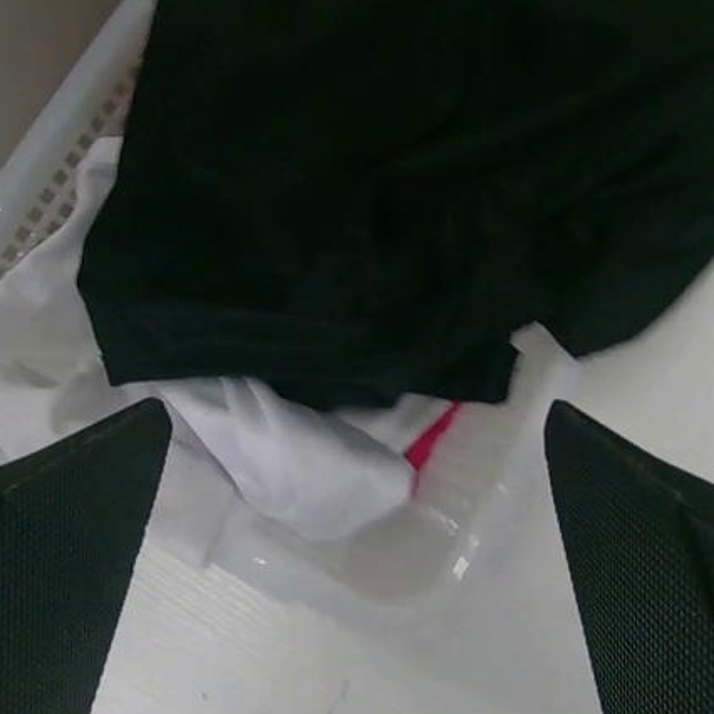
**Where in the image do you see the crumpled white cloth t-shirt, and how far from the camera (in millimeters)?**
(285, 441), 260mm

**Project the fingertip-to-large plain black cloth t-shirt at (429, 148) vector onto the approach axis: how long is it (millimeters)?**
170mm.

